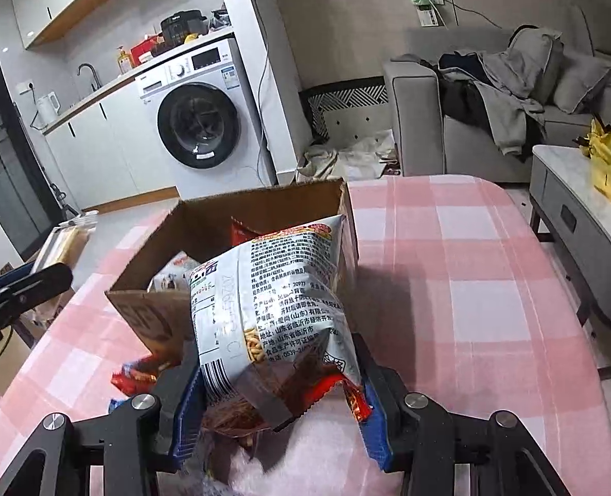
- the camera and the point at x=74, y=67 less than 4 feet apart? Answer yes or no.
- no
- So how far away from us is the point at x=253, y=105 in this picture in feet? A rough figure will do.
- 6 feet
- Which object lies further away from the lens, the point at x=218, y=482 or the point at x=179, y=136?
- the point at x=179, y=136
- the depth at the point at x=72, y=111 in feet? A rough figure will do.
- 7 feet
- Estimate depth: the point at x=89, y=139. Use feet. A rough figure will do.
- 7 feet
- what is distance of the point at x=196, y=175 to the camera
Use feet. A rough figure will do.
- 7 feet
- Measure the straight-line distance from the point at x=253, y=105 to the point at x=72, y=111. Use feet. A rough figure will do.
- 6 feet
